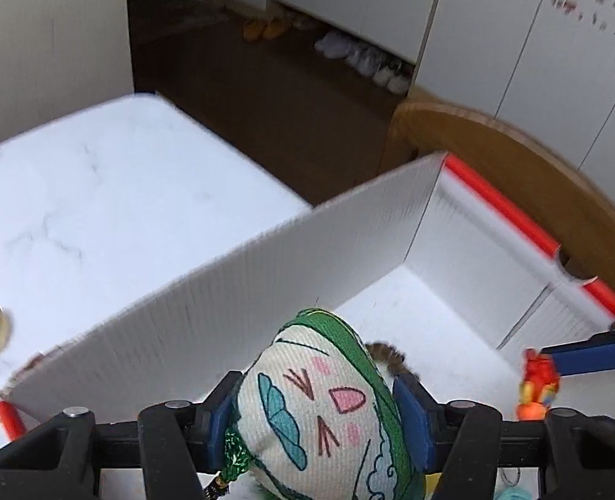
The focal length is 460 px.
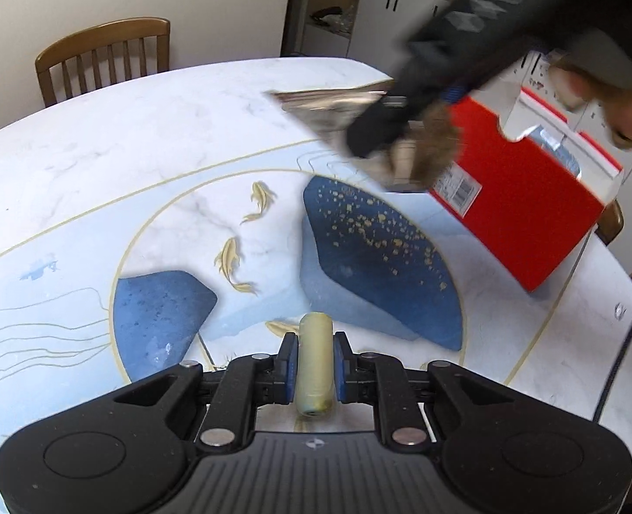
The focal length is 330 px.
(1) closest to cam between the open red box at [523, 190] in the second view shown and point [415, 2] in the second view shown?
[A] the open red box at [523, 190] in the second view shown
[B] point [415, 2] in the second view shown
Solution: A
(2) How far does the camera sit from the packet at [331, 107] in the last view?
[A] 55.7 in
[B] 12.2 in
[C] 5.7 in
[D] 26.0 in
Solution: C
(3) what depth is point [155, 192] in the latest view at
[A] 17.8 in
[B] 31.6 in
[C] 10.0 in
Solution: C
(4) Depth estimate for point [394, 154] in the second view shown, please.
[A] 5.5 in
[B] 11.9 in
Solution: A
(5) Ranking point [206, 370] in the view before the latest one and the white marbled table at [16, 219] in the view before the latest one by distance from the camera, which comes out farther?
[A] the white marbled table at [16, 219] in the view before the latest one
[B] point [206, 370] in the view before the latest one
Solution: A
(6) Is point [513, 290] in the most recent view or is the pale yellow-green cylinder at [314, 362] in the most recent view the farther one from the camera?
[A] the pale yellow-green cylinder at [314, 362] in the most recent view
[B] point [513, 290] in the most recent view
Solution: B
